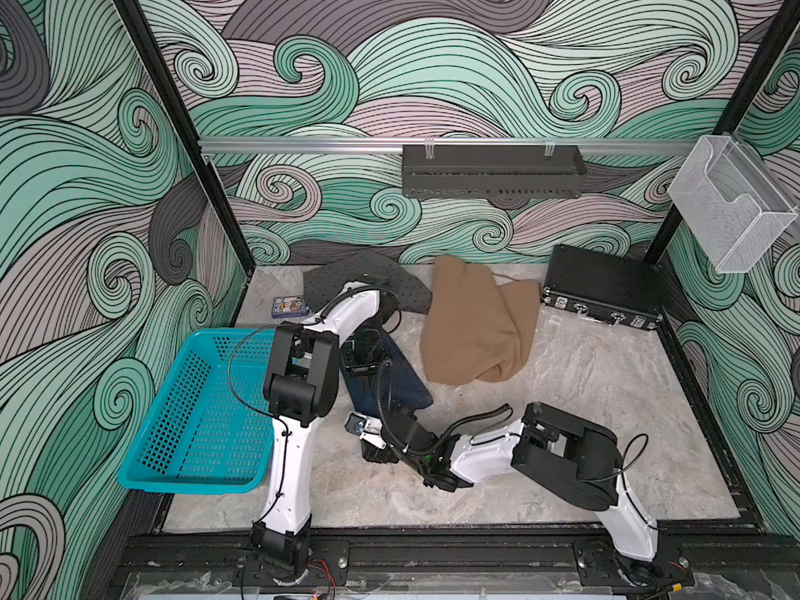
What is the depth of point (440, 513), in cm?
81.0
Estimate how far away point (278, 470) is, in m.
0.62
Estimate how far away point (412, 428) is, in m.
0.70
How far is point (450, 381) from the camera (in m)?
0.99
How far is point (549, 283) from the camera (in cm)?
111.9
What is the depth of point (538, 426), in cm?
56.9
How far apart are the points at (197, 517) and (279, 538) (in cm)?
28.0
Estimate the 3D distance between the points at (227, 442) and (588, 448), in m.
0.74
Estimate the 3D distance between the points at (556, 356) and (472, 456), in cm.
48.1
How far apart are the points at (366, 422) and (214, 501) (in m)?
0.35
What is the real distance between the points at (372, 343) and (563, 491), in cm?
44.8
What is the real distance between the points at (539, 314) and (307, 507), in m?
0.73
